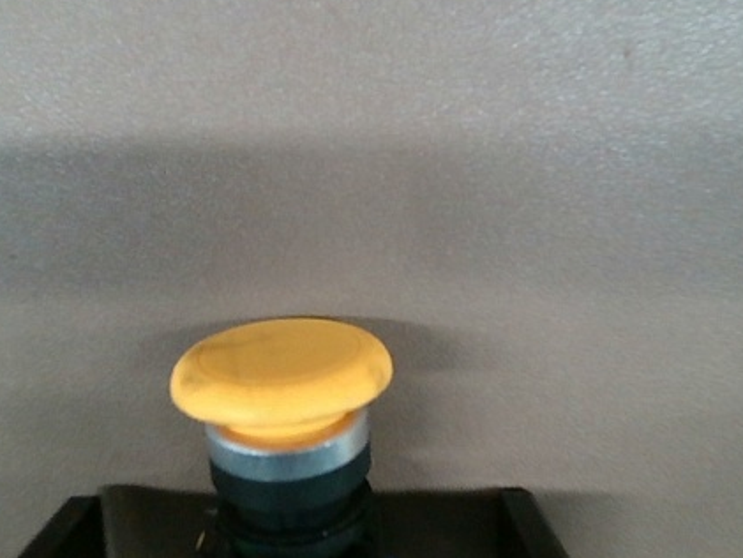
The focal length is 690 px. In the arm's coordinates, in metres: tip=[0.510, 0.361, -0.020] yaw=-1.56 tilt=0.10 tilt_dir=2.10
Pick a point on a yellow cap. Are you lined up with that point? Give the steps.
Yellow cap: at (281, 373)
Where the gripper would land: (301, 507)
Error right in the image: about 0.004 m
Error up in the image: about 0.047 m
Image right, in the arm's axes = (cos(yaw), sin(yaw)) = (cos(-1.56), sin(-1.56)) = (0.011, -1.000)
Image up, in the arm's axes = (-sin(yaw), cos(yaw)) = (1.000, 0.011)
Move = error right * image right + error up * image up = 0.004 * (0.011, -1.000) + 0.047 * (1.000, 0.011) = (0.047, -0.003) m
Target = tip + move = (0.510, 0.361) + (0.047, -0.003) = (0.557, 0.358) m
Length of the move = sqrt(0.047^2 + (-0.003)^2) = 0.047 m
Lined up (within 0.02 m)? 0.047 >= 0.02, so no
